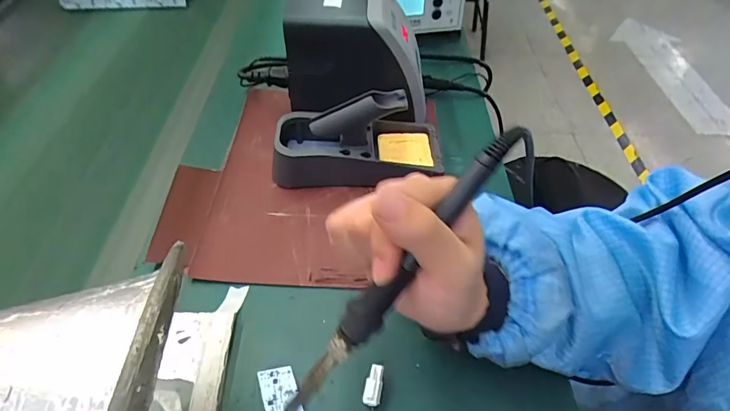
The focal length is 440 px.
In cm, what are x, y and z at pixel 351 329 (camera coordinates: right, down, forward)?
(-0.7, 6.5, 23.1)

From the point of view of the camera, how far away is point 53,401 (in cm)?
14.2

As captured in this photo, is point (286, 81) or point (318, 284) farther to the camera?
point (286, 81)

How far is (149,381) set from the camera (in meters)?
0.269

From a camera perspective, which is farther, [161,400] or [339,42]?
[339,42]

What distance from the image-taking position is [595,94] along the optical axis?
6.073 ft

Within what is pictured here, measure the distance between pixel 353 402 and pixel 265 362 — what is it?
0.072 metres

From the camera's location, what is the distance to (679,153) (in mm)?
1645

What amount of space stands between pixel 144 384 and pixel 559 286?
26.1 centimetres

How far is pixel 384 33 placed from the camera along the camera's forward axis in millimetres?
433

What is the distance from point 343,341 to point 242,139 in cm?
32.6

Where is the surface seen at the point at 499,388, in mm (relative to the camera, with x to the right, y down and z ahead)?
(95, 129, 311)

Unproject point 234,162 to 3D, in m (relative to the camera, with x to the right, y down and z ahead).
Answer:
(-0.139, -0.046, 0.468)

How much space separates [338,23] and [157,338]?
322 mm

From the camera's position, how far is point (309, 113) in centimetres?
45.7

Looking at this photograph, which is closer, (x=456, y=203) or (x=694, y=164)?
(x=456, y=203)

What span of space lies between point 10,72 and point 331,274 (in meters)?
0.670

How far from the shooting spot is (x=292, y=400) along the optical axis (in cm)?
29.6

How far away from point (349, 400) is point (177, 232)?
0.212m

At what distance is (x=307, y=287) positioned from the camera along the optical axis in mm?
368

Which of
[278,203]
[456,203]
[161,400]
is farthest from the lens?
[278,203]

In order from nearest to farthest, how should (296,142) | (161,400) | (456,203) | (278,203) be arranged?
(456,203) < (161,400) < (278,203) < (296,142)

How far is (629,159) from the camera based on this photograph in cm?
160.3
